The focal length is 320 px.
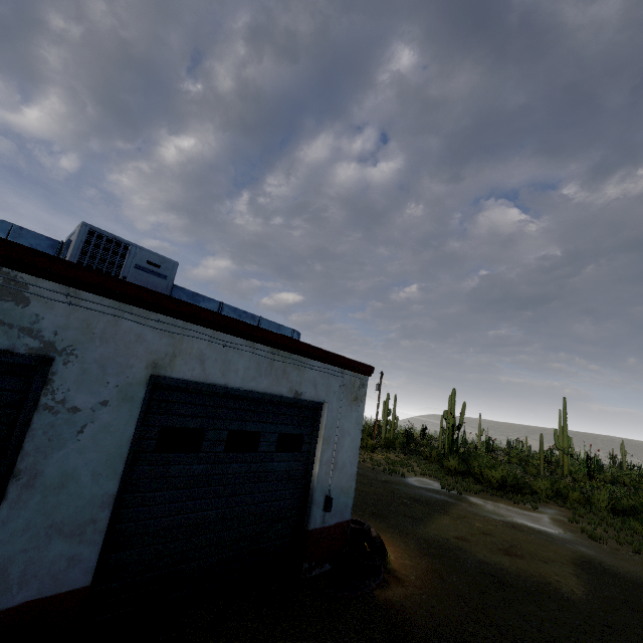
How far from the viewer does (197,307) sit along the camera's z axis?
15.1ft

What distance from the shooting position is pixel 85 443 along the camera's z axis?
11.9ft

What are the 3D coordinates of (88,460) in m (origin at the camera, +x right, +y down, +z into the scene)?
(-2.64, 1.58, 3.65)

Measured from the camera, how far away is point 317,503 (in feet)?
20.9

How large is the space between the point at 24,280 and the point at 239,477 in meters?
3.96

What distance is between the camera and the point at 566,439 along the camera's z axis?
3922 centimetres

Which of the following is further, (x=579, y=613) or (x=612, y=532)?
(x=612, y=532)

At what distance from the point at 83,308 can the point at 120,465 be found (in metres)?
1.91

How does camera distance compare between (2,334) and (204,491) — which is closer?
(2,334)

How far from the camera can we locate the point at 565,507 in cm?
2098

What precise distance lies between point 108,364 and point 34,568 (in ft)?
6.94

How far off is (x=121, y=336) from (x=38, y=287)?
932mm

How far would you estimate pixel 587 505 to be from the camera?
21.8m

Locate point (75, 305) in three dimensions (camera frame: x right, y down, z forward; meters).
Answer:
(-2.77, -0.18, 3.62)

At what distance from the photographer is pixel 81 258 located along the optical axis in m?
4.48

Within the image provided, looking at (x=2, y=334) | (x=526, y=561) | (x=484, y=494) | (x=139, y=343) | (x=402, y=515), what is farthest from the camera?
(x=484, y=494)

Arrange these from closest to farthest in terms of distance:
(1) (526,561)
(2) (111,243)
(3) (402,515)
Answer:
(2) (111,243) < (1) (526,561) < (3) (402,515)

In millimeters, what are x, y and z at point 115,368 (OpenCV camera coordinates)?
(-2496, 565, 3887)

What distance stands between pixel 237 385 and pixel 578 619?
8.60 metres

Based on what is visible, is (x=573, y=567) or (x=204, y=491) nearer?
(x=204, y=491)

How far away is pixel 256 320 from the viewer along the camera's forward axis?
6984mm

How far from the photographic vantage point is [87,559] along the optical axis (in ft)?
11.8

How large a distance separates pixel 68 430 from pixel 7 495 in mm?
706
